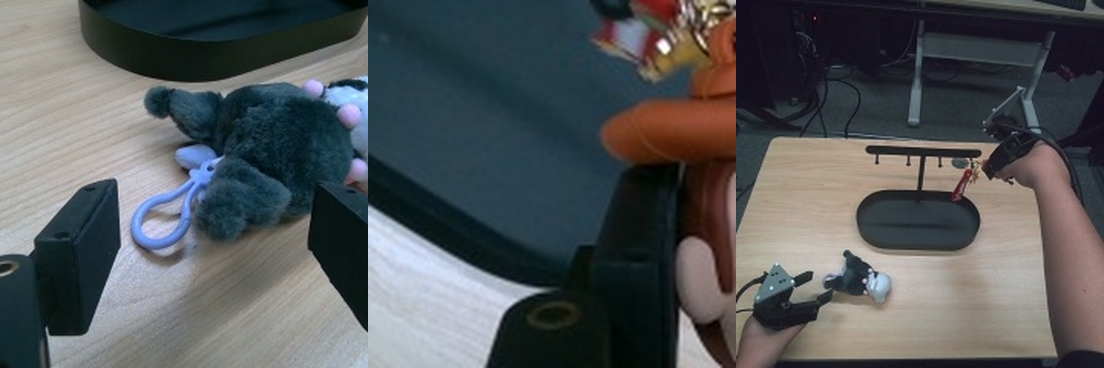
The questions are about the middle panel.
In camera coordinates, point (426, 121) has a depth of 31.0cm.
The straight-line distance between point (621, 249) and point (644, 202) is 1.4cm.
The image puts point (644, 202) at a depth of 8.9cm.
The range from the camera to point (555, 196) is 29.9cm.
